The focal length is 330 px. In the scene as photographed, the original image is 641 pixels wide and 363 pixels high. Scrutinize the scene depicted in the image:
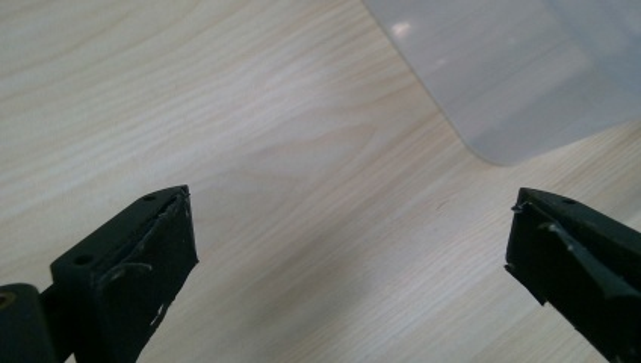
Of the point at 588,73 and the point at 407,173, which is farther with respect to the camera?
the point at 588,73

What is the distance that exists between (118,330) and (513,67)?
0.818 ft

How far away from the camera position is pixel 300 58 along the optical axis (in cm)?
20.1

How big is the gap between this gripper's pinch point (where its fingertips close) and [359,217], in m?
0.069

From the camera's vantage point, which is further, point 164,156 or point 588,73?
point 588,73

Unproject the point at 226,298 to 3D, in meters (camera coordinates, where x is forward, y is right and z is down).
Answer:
(0.163, -0.047, 0.058)

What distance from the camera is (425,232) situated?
182 mm

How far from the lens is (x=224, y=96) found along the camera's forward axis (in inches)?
7.47

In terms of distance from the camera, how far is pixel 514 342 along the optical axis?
6.78 inches

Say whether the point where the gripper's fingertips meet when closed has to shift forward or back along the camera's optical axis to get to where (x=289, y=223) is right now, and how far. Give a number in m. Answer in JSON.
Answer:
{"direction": "forward", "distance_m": 0.062}

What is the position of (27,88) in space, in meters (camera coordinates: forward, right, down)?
(0.179, -0.161, -0.051)

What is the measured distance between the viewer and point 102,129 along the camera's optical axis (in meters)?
0.177

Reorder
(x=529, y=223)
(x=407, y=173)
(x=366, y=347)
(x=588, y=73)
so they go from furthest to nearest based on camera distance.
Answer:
1. (x=588, y=73)
2. (x=407, y=173)
3. (x=366, y=347)
4. (x=529, y=223)

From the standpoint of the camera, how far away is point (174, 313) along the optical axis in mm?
159

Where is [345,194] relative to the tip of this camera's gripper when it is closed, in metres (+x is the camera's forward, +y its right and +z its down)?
(0.069, 0.004, 0.000)

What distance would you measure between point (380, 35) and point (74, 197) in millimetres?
199

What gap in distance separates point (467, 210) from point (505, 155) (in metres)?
0.045

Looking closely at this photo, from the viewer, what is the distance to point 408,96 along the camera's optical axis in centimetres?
20.2

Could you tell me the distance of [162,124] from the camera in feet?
0.596

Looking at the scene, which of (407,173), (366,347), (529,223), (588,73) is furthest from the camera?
(588,73)

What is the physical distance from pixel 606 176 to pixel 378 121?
148mm

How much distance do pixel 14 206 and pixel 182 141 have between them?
8.6 centimetres

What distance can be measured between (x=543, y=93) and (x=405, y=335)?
6.97 inches

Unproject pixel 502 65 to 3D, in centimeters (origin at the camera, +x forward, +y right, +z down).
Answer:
(21.5, 12.0, -7.7)

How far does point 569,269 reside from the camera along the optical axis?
70mm

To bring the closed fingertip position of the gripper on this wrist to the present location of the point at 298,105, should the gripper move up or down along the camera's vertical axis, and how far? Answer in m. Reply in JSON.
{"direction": "up", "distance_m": 0.053}

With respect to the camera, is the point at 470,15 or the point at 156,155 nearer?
the point at 156,155
